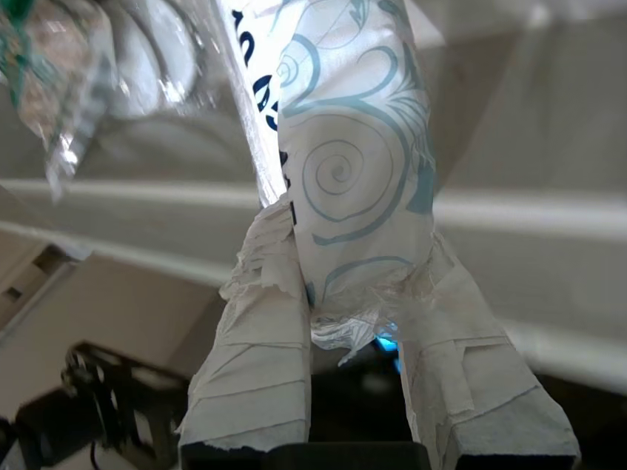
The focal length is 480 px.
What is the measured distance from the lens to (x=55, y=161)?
527mm

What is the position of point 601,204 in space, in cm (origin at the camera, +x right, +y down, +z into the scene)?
(11.3, -1.2, 18.8)

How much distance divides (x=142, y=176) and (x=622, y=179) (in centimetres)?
34.5

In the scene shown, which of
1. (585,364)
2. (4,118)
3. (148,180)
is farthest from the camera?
(4,118)

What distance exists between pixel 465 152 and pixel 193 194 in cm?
19.6

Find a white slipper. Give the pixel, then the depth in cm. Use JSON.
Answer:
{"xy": [149, 57], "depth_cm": 45.9}

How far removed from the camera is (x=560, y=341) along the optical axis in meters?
0.166

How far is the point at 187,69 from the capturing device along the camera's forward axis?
45.7 cm

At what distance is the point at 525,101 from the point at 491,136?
2.6cm

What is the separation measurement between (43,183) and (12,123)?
21.6cm

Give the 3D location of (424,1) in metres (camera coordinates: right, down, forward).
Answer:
(0.071, -0.149, 0.307)

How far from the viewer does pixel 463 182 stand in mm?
231

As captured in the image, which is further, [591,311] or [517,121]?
[517,121]

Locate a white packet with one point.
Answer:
[354,142]

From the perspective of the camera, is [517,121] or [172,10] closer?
[517,121]

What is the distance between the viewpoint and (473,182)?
8.99 inches

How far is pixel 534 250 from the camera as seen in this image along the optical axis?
0.190 m

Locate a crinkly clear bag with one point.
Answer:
[44, 61]

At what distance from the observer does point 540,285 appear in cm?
18.0

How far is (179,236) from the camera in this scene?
1.079ft
